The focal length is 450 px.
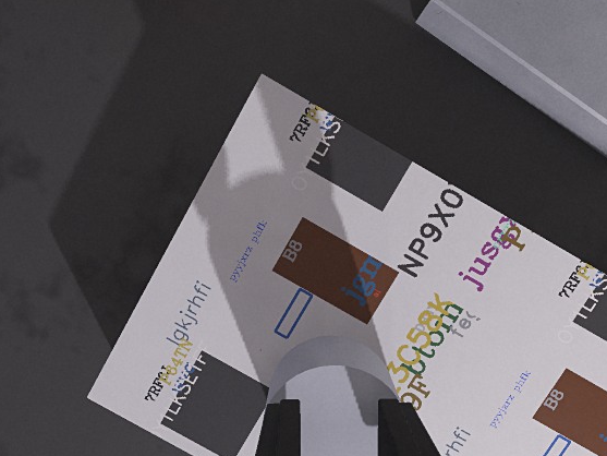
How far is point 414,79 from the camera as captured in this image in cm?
19.3

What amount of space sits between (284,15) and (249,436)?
0.172 meters

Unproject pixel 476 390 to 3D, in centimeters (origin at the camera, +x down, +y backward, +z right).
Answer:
(6.2, -17.4, 6.7)

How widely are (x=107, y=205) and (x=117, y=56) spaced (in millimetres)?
64

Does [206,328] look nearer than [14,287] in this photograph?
Yes

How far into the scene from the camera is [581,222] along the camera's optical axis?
198 mm

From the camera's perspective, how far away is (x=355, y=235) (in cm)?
16.8

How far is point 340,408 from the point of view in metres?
0.147

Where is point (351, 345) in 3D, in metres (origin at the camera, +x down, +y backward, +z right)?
(0.043, -0.165, 0.018)

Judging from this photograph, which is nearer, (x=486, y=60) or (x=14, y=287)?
(x=486, y=60)

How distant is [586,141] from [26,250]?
9.79 inches

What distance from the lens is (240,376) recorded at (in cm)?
17.5

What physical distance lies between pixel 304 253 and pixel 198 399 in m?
0.071

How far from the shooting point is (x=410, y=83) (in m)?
0.193

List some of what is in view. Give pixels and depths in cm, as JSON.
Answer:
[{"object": "book", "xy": [392, 283], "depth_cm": 17.0}, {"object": "cylinder", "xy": [335, 411], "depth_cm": 14.7}, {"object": "block", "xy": [554, 49], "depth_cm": 16.5}]

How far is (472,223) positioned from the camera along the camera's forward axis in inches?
6.58

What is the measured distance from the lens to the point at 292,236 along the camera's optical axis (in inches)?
6.64
